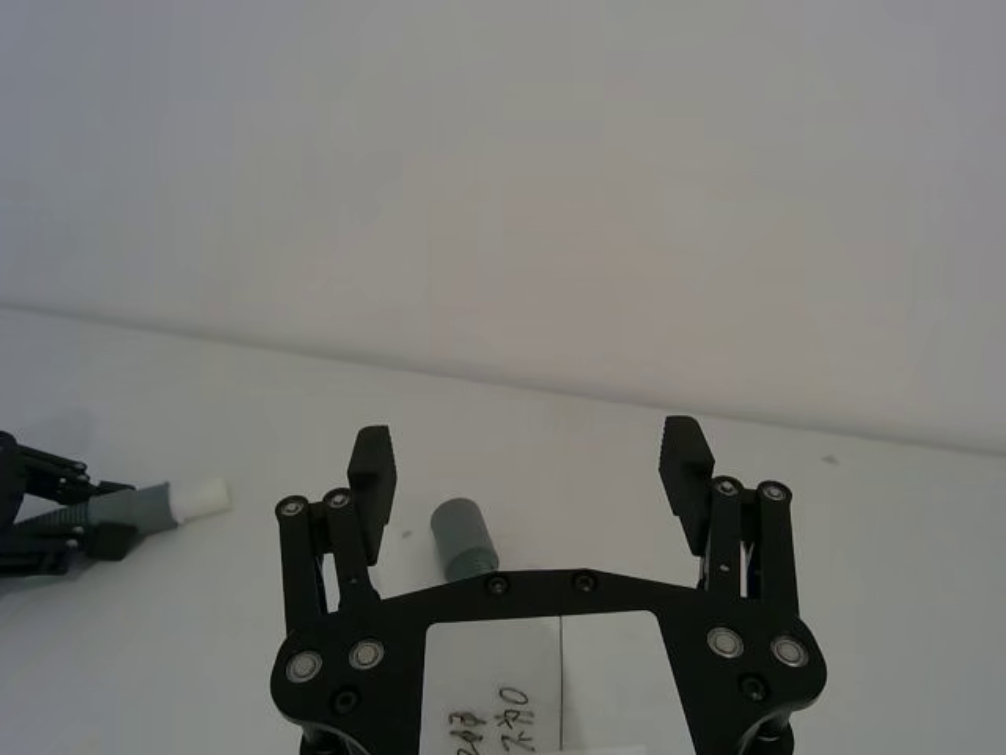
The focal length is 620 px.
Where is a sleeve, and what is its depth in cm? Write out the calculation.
Position in the image: (459, 540)
Edge pixels: (436, 545), (487, 531)
Apparent size = √((487 − 436)² + (545 − 531)²) = 53 px
Actual size ≈ 2.6 cm
Distance from the camera = focal length × actual size / apparent size = 620 × 2.6 / 53 = 30.4 cm
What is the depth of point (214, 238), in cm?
46.0
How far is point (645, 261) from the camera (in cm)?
39.9
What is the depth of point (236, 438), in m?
0.394
